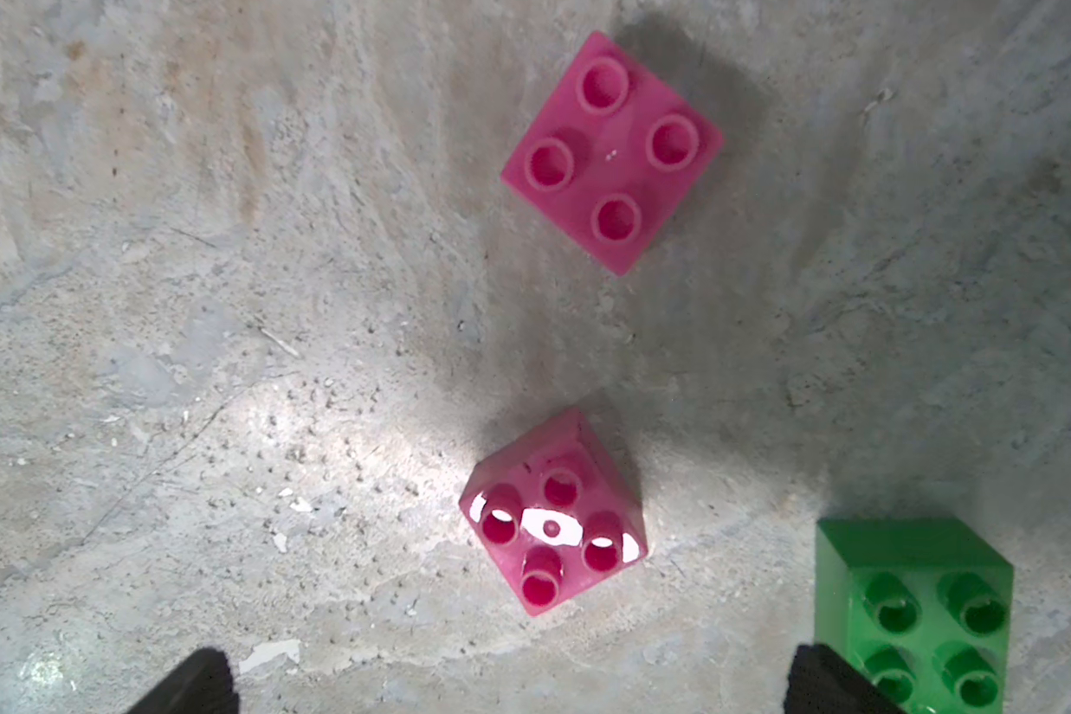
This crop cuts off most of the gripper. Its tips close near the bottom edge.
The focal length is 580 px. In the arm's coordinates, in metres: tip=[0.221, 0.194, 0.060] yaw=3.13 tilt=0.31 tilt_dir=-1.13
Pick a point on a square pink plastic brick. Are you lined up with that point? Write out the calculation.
Square pink plastic brick: pixel (616, 150)
Going straight down, the gripper lands at: (527, 558)
Gap right in the picture ≈ 0.016 m
Gap up in the picture ≈ 0.081 m
Picture right, in the arm's axes = (cos(yaw), sin(yaw)) = (cos(3.13), sin(3.13)) = (-1.000, 0.012)
Picture up, in the arm's axes = (-sin(yaw), cos(yaw)) = (-0.012, -1.000)
Move = gap right × picture right + gap up × picture up = 0.016 × (-1.000, 0.012) + 0.081 × (-0.012, -1.000) = (-0.017, -0.081) m
Target = tip + move = (0.221, 0.194) + (-0.017, -0.081) = (0.204, 0.113) m
Distance to move = √((-0.017)² + (-0.081)²) = 0.083 m
Lined up (within 0.02 m)? 0.083 ≥ 0.02, so no
